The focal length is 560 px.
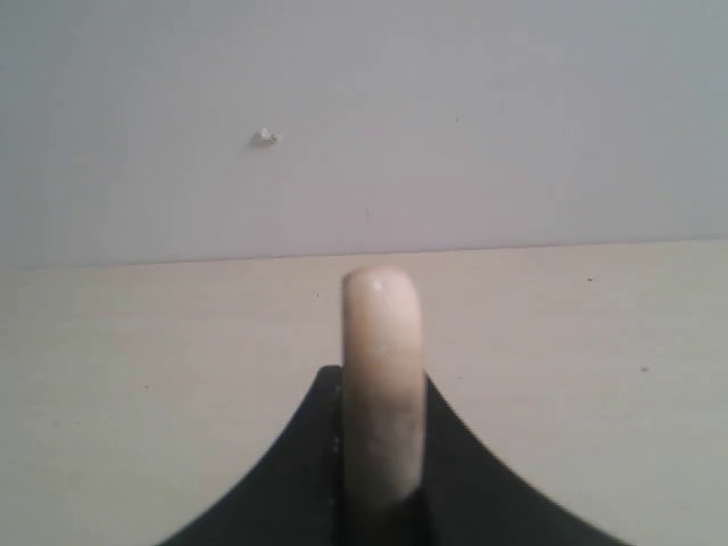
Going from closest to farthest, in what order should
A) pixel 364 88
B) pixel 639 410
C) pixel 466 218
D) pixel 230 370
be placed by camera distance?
pixel 639 410 < pixel 230 370 < pixel 364 88 < pixel 466 218

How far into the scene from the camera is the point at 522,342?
400mm

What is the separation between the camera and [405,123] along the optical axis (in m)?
0.486

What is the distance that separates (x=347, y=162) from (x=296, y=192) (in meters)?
0.061

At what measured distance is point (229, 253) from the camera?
58.6 centimetres

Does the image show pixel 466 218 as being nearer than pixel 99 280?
Yes

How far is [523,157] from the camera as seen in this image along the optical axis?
0.481 m

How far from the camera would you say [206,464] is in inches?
13.51

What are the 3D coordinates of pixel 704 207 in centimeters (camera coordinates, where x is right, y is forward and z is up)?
(28.7, 47.4, 3.6)

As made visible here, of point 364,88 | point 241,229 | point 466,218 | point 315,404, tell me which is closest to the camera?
point 315,404

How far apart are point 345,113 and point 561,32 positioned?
183mm

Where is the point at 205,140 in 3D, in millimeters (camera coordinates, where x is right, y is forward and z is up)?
(-147, 530, 104)

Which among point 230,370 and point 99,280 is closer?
point 230,370

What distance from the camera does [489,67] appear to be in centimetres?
45.1

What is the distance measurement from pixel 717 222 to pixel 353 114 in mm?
323

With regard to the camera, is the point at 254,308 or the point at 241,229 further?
the point at 241,229

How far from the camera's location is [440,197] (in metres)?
0.512

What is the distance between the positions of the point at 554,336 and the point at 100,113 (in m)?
0.452

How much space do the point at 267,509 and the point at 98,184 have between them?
57.8cm

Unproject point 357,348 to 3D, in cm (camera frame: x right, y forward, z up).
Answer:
(-0.1, 7.7, -1.4)

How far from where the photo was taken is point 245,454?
34.5 centimetres

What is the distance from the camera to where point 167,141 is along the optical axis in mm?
538

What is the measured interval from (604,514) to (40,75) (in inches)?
22.51
